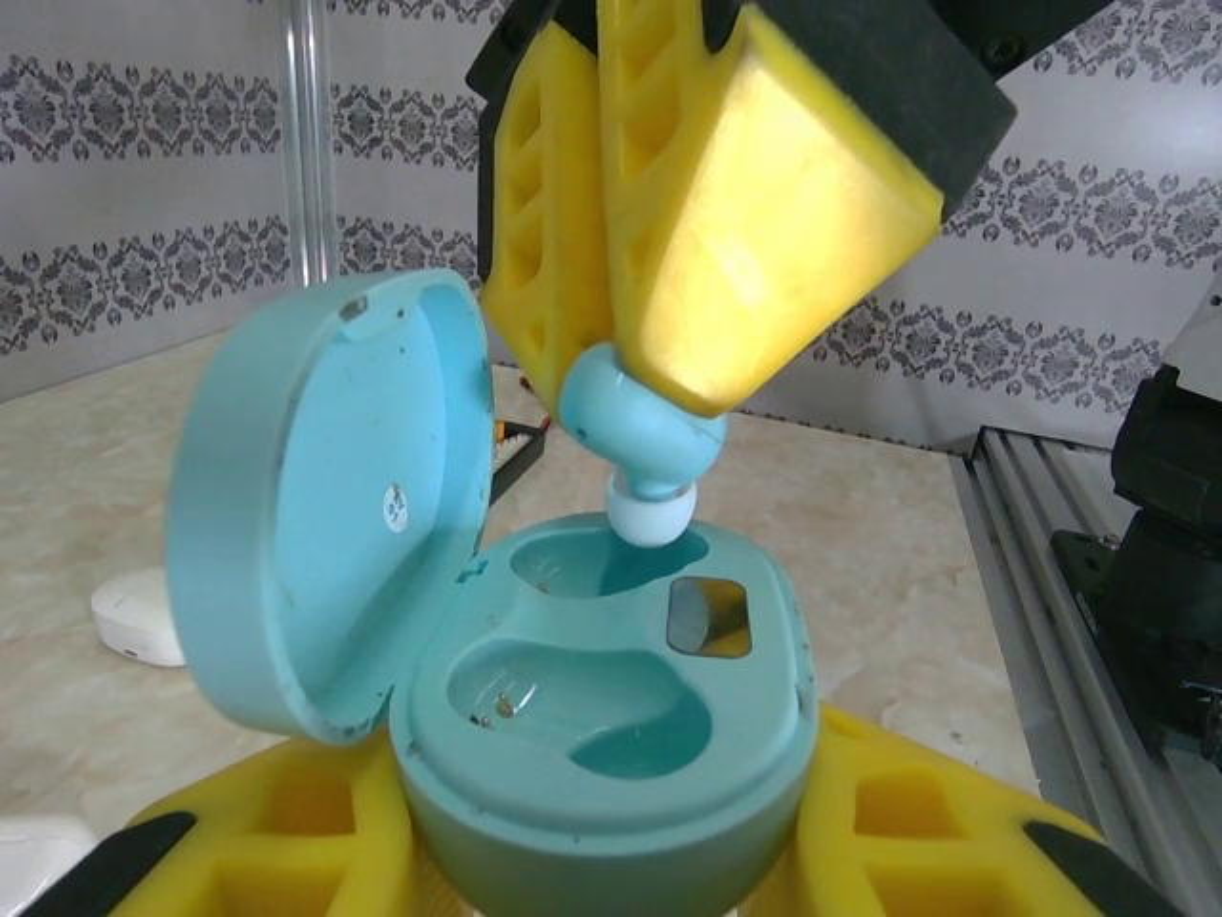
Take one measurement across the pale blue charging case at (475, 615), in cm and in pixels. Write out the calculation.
True span ≈ 6.3 cm
Edges: (206, 374), (764, 874)
Span in pixels = √((764 − 206)² + (874 − 374)²) = 749 px
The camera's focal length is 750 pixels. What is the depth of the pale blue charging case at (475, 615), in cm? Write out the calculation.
Depth = focal length × true span / span in pixels = 750 × 6.3 / 749 = 6.3 cm
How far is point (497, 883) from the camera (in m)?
0.062
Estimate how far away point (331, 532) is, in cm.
7.4
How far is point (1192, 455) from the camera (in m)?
0.365
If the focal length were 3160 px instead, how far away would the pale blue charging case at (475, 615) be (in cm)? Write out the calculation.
Depth = focal length × true span / span in pixels = 3160 × 6.3 / 749 = 26.6 cm
